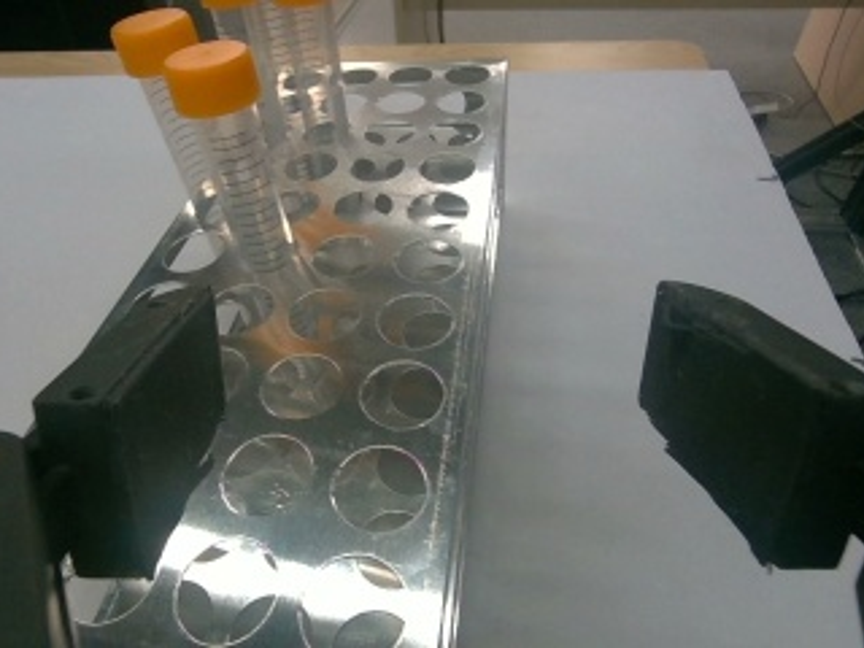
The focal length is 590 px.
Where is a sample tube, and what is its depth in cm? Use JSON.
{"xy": [211, 71], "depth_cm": 13.0}
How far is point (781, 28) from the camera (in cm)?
197.5
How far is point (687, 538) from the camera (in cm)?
17.9
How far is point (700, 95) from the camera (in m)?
0.360
